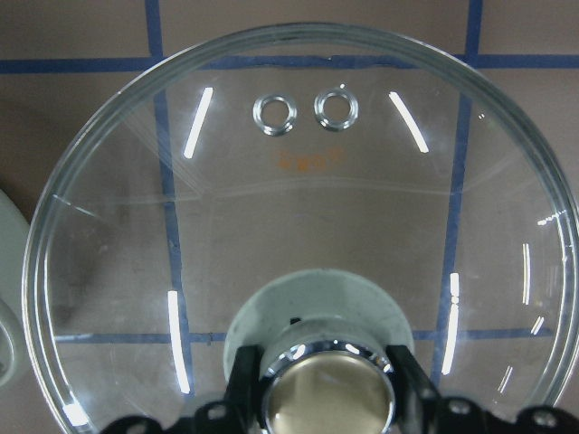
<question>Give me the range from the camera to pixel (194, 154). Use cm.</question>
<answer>32.9cm</answer>
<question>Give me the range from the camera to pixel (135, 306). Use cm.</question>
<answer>35.7cm</answer>
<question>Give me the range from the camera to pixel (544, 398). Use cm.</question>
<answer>19.9cm</answer>
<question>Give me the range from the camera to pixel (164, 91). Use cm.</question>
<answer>30.1cm</answer>
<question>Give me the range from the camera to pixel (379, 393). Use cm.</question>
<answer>12.9cm</answer>
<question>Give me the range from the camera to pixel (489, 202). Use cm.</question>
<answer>33.6cm</answer>
